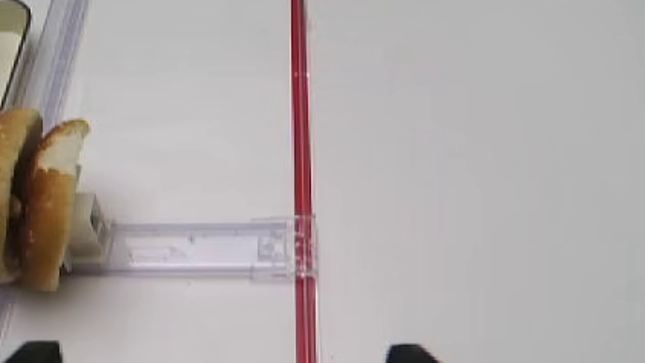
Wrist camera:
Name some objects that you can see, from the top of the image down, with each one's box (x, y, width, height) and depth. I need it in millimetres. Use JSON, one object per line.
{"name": "round bread slice", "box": [20, 119, 70, 172], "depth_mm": 349}
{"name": "clear plastic rail", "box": [66, 194, 250, 85], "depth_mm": 410}

